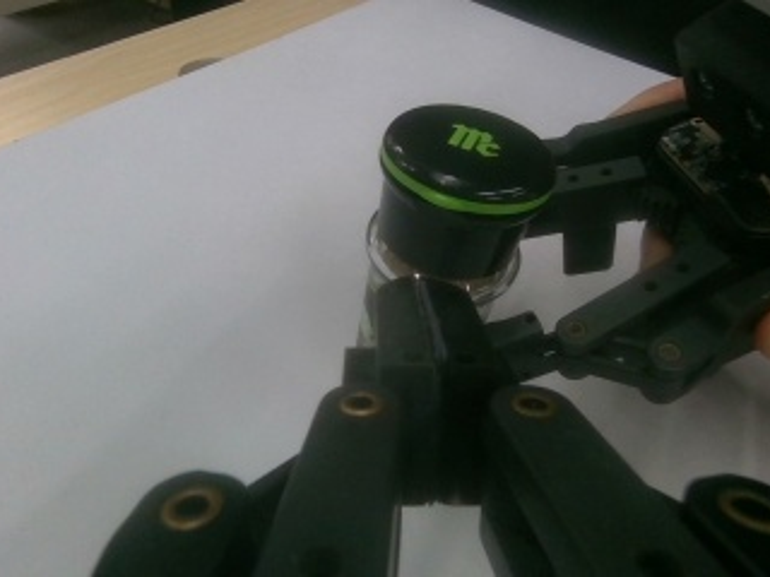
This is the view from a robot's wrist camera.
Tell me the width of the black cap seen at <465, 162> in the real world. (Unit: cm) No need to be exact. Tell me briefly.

In reality, the black cap seen at <465, 162> is 4 centimetres wide.

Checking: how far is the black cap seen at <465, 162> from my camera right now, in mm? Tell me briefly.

In camera coordinates, the black cap seen at <465, 162> has a depth of 114 millimetres.

